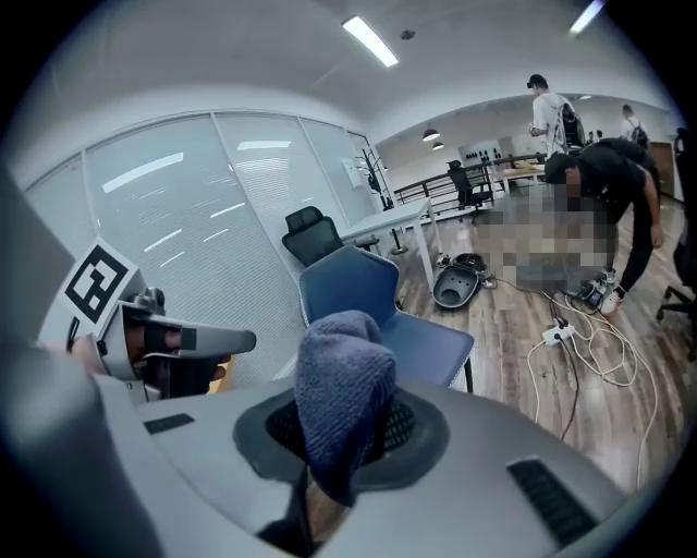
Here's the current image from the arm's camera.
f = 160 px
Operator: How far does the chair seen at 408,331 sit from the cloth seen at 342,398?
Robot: Around 63.8 cm, point to point.
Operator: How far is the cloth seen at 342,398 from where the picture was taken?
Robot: Somewhere near 6.1 cm.
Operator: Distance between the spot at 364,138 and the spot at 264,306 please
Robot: Best guess: 361.0 cm.
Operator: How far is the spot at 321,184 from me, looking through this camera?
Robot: 169.3 cm from the camera.
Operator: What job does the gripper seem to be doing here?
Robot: It seems to be picking up or moving a bunched grey-blue cloth.
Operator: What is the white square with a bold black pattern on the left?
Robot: It is a printed fiducial marker, the kind used for visual tracking.
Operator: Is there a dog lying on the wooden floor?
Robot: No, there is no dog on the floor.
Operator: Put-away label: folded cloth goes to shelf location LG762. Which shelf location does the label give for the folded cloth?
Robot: The label gives shelf location LG762.
